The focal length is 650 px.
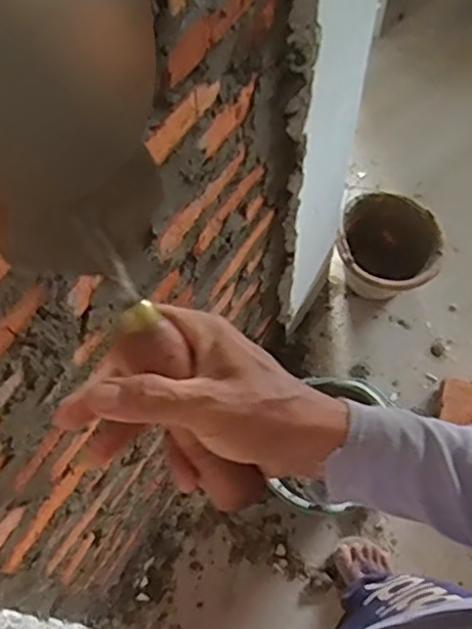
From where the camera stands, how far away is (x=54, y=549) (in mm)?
919

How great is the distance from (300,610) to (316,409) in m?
1.08

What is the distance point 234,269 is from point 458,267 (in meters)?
0.80

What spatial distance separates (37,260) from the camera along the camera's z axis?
0.36 meters

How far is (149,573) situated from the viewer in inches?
51.23

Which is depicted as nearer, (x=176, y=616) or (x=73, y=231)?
(x=73, y=231)

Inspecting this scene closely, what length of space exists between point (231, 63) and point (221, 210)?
0.21 meters

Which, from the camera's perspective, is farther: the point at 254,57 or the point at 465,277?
the point at 465,277

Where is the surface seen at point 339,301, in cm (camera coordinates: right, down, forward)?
(24.7, -3.1, 154.2)

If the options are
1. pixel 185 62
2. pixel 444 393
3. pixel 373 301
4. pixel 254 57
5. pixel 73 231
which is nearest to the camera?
pixel 73 231

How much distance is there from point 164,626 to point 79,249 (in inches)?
43.57

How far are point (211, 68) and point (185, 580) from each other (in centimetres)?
101.0

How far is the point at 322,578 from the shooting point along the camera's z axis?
4.196ft

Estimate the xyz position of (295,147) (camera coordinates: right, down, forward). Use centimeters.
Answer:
(8.5, -23.2, 93.0)

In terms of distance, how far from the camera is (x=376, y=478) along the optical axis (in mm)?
360

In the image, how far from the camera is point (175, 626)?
4.138 feet

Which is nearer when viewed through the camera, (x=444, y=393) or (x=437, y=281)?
(x=444, y=393)

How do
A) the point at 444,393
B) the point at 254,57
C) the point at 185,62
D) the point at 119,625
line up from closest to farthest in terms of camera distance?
the point at 185,62
the point at 254,57
the point at 119,625
the point at 444,393

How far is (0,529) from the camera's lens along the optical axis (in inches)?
29.05

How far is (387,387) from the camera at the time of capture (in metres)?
1.46

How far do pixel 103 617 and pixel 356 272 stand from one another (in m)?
0.87

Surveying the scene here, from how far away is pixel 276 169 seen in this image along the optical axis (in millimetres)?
946

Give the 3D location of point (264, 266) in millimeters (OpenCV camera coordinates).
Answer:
(51, -81, 1120)
